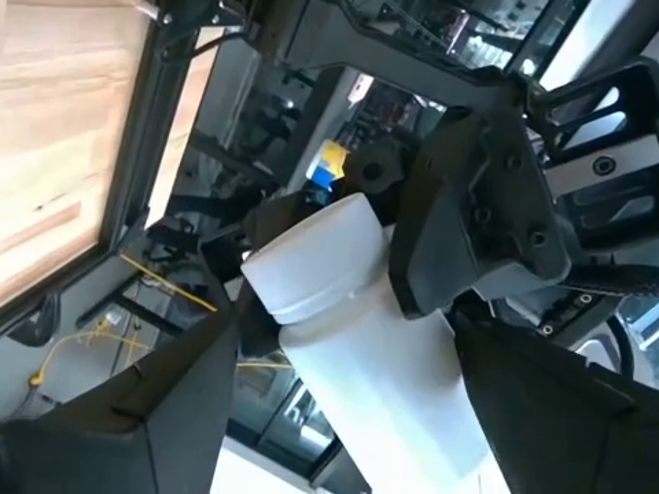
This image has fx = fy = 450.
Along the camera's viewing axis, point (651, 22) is two hundred eighty-two centimetres out.
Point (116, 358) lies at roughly three hundred seventy-seven centimetres from the camera.
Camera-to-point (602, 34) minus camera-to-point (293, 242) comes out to two hundred eighty-three centimetres.
